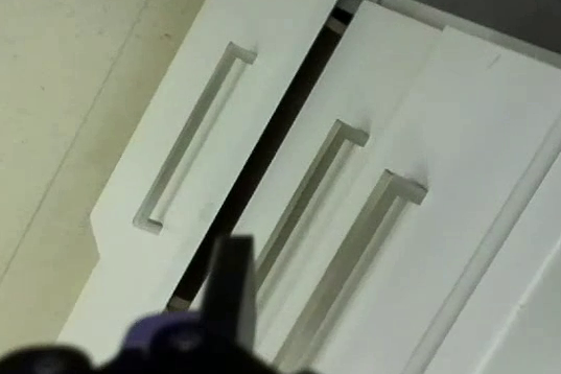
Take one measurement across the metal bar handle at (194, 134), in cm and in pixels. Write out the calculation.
True span ≈ 26.0 cm
Edges: (144, 228), (242, 48)
Span in pixels = √((242 − 144)² + (228 − 48)²) = 205 px
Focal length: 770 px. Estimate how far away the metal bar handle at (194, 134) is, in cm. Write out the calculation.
Distance from the camera = focal length × true span / span in pixels = 770 × 26.0 / 205 = 97.7 cm
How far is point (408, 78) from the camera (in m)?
0.705
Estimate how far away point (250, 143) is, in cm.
86.5
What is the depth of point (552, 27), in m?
0.933
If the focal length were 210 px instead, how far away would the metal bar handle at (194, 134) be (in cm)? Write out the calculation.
Distance from the camera = focal length × true span / span in pixels = 210 × 26.0 / 205 = 26.6 cm
